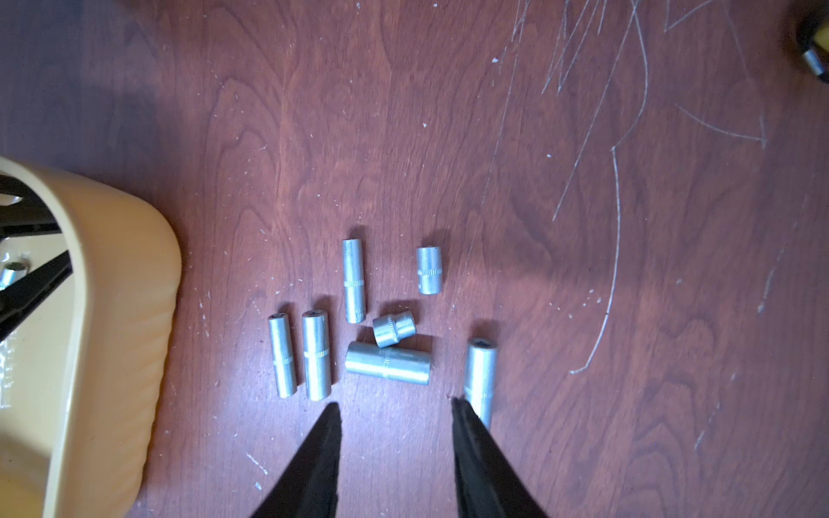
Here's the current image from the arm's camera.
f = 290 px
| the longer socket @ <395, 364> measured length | 4.7 centimeters. |
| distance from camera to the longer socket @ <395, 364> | 15.9 centimeters. |
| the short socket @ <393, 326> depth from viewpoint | 15.8 centimeters. |
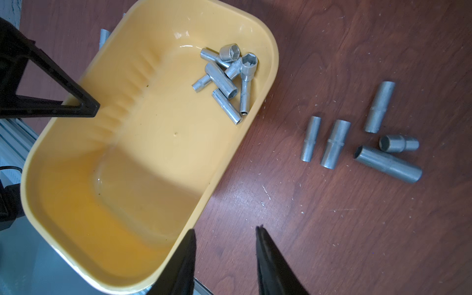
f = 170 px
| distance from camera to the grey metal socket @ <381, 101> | 15.3 centimeters. |
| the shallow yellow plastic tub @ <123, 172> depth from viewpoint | 23.9 centimeters. |
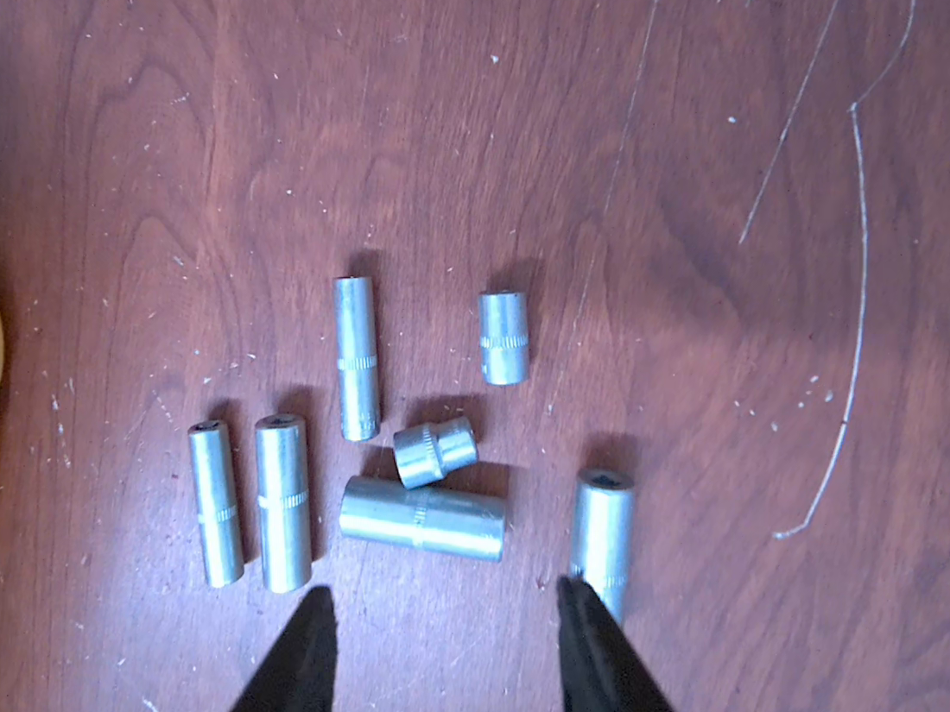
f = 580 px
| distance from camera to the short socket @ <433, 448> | 16.3 centimeters. |
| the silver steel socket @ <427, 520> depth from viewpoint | 16.3 centimeters. |
